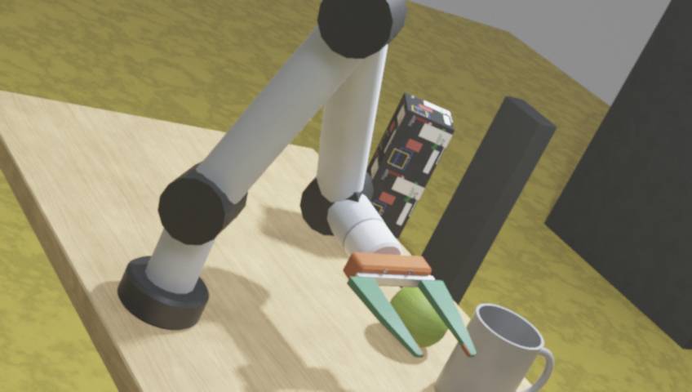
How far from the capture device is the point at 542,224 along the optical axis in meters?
4.219

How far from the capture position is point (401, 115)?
1491 mm

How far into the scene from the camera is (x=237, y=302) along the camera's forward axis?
1.271 meters

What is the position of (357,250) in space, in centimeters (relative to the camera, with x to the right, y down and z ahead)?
(1.3, 5.8, 122.1)

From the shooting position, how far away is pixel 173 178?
1488 mm

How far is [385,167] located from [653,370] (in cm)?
221.4

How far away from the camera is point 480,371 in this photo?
1.243 metres

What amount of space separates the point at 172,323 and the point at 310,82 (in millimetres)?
288

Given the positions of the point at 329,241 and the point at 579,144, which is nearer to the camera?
the point at 329,241

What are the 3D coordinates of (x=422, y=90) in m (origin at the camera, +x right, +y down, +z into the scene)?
(0.346, -0.479, 5.182)

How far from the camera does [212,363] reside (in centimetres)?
113.9

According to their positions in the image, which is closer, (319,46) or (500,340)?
(319,46)

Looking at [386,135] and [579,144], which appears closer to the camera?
[386,135]

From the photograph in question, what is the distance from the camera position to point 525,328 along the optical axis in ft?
4.255

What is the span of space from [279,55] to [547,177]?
4.040ft

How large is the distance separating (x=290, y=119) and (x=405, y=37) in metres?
4.976

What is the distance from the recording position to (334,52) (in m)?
1.046
